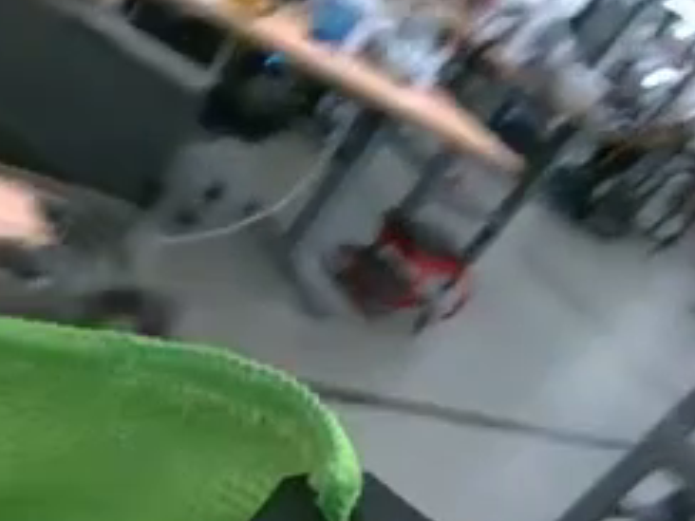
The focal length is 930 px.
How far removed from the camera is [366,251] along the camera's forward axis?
3.439 m

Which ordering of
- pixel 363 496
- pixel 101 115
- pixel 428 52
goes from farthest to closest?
pixel 428 52, pixel 101 115, pixel 363 496

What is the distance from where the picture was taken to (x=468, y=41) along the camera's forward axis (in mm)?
3471

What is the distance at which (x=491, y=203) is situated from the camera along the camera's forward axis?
13.175 feet

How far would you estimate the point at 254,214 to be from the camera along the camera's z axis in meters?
3.472

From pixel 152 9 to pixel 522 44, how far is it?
162.7cm

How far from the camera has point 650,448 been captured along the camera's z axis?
2.616 m

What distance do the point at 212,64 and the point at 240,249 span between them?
919 millimetres

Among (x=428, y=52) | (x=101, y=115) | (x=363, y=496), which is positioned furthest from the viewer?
(x=428, y=52)

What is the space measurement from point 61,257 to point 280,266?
2.654 metres

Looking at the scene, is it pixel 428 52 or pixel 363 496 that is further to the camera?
pixel 428 52

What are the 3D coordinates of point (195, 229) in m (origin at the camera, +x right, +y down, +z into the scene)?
(-0.532, -0.105, 3.159)

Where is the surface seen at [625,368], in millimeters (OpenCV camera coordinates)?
(1346, 546, 4728)

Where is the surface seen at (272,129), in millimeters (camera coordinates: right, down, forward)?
(-282, -460, 3337)

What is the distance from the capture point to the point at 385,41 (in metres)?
2.979

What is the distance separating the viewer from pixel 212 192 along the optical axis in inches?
132.77

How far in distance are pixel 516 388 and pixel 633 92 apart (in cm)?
229.2

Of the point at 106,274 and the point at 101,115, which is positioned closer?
the point at 106,274

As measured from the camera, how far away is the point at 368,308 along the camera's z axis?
11.335 feet

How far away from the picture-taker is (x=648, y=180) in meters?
5.557

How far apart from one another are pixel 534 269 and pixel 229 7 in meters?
3.138

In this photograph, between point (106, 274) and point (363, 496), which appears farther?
point (106, 274)

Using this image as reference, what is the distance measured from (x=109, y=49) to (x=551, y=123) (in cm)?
232.0
